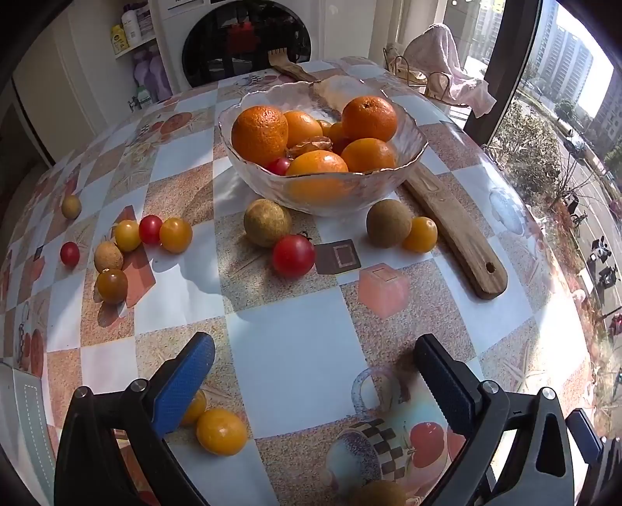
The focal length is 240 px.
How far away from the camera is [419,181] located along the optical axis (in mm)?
151

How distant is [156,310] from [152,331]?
13 mm

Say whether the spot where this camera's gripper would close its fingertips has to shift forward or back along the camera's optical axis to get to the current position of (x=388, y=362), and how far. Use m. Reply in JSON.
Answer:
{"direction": "back", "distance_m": 0.023}

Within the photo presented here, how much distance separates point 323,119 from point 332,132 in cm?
3.6

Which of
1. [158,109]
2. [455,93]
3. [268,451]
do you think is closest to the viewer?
[268,451]

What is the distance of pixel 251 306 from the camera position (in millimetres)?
121

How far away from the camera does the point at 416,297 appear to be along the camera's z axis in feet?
0.404

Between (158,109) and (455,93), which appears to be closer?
(158,109)

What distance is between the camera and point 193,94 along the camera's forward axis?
258mm

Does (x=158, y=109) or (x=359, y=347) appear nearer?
(x=359, y=347)

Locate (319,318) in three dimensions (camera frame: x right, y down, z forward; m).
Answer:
(0.003, 0.026, 0.118)

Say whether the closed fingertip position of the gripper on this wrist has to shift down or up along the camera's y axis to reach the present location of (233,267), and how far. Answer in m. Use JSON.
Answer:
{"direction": "up", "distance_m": 0.034}

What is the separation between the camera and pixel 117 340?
0.108 metres

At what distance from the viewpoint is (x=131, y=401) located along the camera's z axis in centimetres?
5.3

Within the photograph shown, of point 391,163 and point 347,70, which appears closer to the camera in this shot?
point 391,163

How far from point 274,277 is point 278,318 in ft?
0.076

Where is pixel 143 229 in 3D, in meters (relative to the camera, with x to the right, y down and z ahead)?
(-0.110, -0.024, 0.125)

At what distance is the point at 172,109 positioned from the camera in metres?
0.238

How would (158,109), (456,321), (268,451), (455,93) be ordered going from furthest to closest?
(455,93), (158,109), (456,321), (268,451)

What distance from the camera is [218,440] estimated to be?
7.5cm

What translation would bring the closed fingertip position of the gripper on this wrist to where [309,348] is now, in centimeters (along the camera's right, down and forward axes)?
(-0.1, 0.5, -1.9)

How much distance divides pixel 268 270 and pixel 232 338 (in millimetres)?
42

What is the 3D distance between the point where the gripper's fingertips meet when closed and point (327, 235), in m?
0.054

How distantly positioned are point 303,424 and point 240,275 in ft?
0.277

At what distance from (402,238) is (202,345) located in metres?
0.112

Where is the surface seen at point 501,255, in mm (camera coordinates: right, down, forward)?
(130, -7, 129)

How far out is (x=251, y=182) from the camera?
0.125 metres
